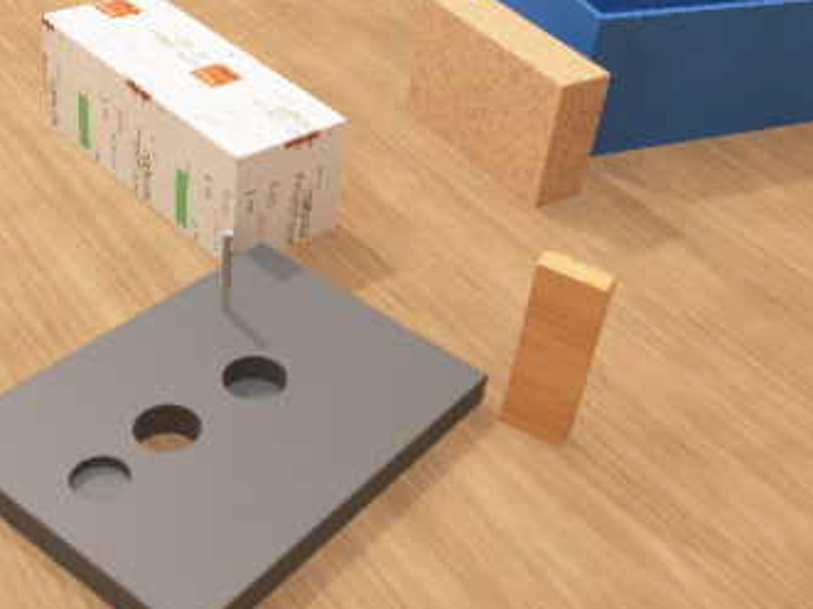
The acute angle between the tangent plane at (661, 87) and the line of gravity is 0 degrees.
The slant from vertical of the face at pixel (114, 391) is 90 degrees.
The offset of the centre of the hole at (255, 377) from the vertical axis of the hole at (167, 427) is 4 cm.
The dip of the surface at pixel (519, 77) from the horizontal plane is 89 degrees.
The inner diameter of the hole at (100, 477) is 2 cm.
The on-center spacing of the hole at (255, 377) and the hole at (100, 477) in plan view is 7 cm.
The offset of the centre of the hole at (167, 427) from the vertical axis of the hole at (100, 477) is 3 cm.
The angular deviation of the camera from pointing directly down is 52 degrees.
